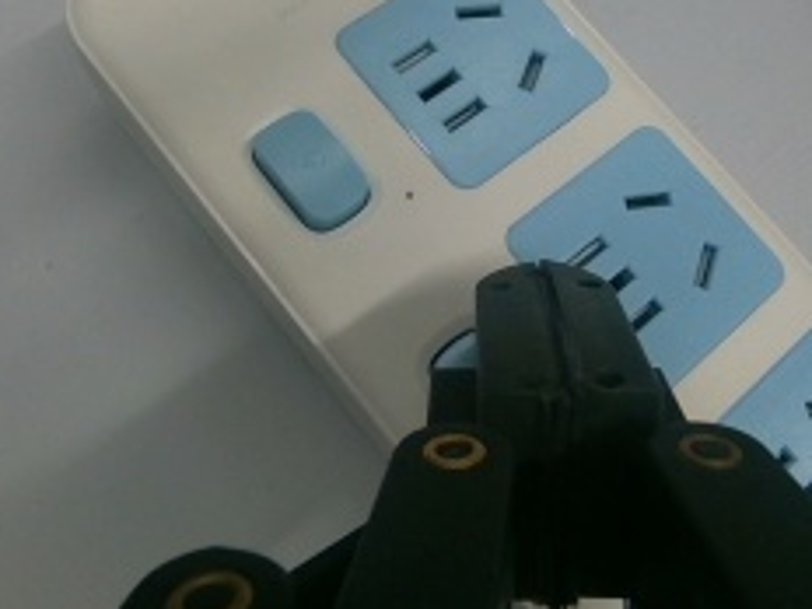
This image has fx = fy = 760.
length the blue switch please
Answer in mm. Tell me briefly.
Answer:
Maybe 18 mm.
Width of the blue switch please. Answer in mm. Tell me briefly.
Answer:
Approximately 12 mm.
What's the depth of the power strip in this frame in mm? Tell me briefly.
Answer:
117 mm.
